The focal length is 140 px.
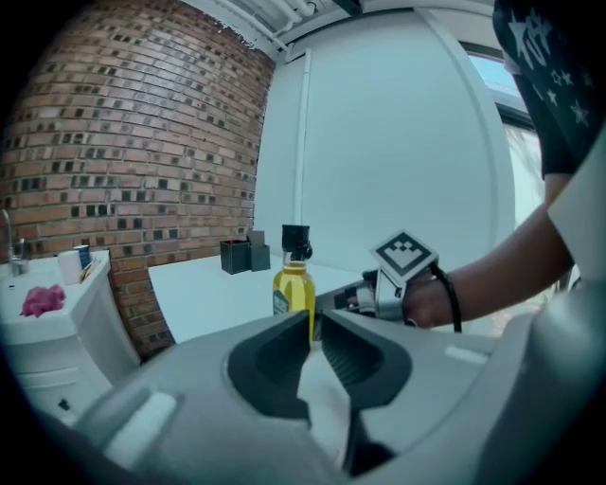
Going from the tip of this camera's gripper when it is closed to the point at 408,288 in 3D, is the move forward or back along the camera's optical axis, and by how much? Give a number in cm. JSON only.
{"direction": "forward", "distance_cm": 2.5}

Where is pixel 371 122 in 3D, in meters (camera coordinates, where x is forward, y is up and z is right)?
(0.523, 0.550, 0.292)

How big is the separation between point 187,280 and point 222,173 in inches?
24.62

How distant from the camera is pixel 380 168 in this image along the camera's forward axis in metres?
0.538

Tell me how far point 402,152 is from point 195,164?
3.244 feet

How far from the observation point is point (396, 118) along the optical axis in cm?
46.5

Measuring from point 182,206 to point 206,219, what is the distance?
0.485ft

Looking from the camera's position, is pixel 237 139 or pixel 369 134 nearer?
pixel 369 134

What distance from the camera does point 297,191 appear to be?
719 mm

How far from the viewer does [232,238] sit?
83.8 cm

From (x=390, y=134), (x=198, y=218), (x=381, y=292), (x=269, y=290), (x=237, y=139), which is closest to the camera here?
(x=381, y=292)

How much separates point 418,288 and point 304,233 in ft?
0.475

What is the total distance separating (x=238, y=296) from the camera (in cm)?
35.8

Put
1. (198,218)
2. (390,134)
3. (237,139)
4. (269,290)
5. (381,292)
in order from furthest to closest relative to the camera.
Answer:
(237,139) → (198,218) → (390,134) → (269,290) → (381,292)

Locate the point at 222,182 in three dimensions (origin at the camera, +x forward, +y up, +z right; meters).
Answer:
(0.728, 0.338, -0.503)

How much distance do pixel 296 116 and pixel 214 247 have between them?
93.4cm

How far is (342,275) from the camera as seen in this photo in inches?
22.77

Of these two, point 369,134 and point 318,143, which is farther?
point 318,143

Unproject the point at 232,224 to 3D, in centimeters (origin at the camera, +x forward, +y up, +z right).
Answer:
(82.5, 9.4, -47.8)

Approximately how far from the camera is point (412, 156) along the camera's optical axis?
18.24 inches

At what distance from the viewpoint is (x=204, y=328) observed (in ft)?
0.717

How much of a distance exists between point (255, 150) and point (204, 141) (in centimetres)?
35.1

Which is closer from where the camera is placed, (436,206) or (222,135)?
(436,206)

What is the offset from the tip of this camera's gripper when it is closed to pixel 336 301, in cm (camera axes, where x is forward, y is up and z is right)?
(6.2, -2.6, 2.7)

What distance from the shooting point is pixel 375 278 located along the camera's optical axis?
16.1 centimetres

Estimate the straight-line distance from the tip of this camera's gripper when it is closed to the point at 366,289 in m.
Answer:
0.082

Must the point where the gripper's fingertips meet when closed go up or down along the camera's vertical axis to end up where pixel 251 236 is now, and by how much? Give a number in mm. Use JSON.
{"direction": "up", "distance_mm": 69}
